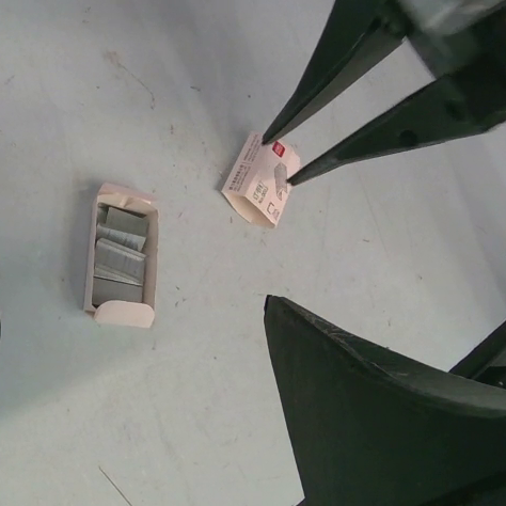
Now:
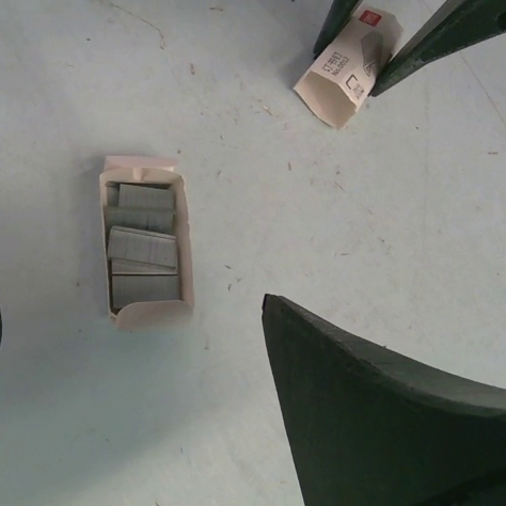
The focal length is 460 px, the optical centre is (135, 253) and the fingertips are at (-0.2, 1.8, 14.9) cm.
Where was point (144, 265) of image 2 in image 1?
[119, 274]
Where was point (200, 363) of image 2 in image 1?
[147, 360]
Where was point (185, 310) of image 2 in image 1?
[148, 313]
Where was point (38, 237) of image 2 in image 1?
[37, 235]
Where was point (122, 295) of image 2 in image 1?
[98, 294]
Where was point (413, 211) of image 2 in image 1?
[310, 272]
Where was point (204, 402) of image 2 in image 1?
[147, 392]
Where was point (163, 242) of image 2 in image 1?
[135, 259]
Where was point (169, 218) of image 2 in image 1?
[142, 240]
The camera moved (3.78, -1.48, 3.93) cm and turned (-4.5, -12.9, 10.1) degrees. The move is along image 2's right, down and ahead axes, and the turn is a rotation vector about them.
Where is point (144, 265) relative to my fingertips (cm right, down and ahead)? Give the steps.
Match in image 1: (119, 274)
Lens distortion: small
With the camera's turn undone = (119, 274) rotated by (4.5, 12.9, -10.1) degrees = (224, 231)
Shift in x = 224 − 144 = 80 px
Pixels from centre = 224 − 135 = 89 px
Depth = (focal length × move right − pixels from centre × move ahead) / shift = (460 × 3.78 − 89 × 3.93) / 80 = (1738.8 − 349.77) / 80 = 1389.03 / 80 = 17.4 cm
Right of the camera = (x − centre x) × depth / focal length = (144 − 135) × 17.4 / 460 = 0.3 cm
Down from the camera = (y − centre y) × depth / focal length = (265 − 253) × 17.4 / 460 = 0.5 cm
From the fingertips = (right, down, depth) − fingertips = (0.3, 0.5, 17.4) − (-0.2, 1.8, 14.9) = (0.5, -1.3, 2.5) cm
Is that point where the fingertips would close? no
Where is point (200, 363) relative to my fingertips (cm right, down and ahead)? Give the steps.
Match in image 1: (147, 360)
Lens distortion: small
With the camera's turn undone = (147, 360) rotated by (4.5, 12.9, -10.1) degrees = (268, 313)
Shift in x = 268 − 200 = 68 px
Pixels from centre = 268 − 135 = 133 px
Depth = (focal length × move right − pixels from centre × move ahead) / shift = (460 × 3.78 − 133 × 3.93) / 68 = (1738.8 − 522.69) / 68 = 1216.11 / 68 = 17.9 cm
Right of the camera = (x − centre x) × depth / focal length = (200 − 135) × 17.9 / 460 = 2.5 cm
Down from the camera = (y − centre y) × depth / focal length = (363 − 253) × 17.9 / 460 = 4.3 cm
From the fingertips = (right, down, depth) − fingertips = (2.5, 4.3, 17.9) − (-0.2, 1.8, 14.9) = (2.7, 2.5, 3.0) cm
Is that point where the fingertips would close? no
